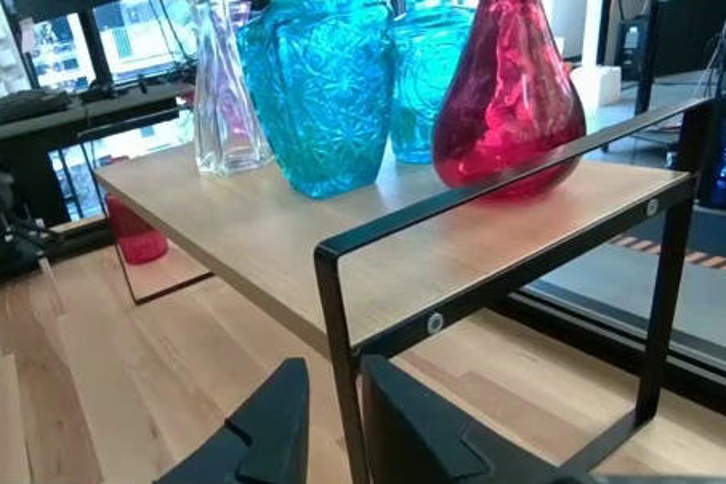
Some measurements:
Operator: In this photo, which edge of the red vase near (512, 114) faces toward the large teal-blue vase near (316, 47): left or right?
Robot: left
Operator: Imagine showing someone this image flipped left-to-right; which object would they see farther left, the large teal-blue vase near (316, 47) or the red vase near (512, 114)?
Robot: the red vase
